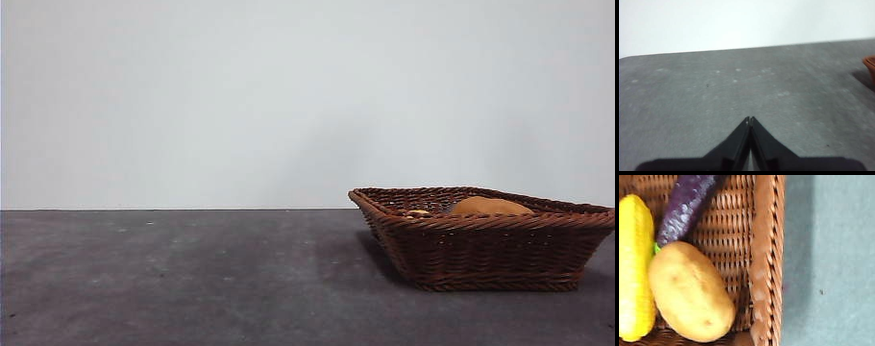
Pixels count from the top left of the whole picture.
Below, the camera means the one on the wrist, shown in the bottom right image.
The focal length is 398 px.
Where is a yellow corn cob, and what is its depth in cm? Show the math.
Pixel: (631, 266)
Endpoints: (628, 342), (635, 196)
Size in the image = √((635 − 628)² + (342 − 196)²) = 146 px
Actual size ≈ 13.2 cm
Distance = focal length × actual size ÷ size in the image = 398 × 13.2 ÷ 146 = 36.0 cm
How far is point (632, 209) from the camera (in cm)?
35.7
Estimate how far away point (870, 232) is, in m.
0.37
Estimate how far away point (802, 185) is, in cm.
38.2
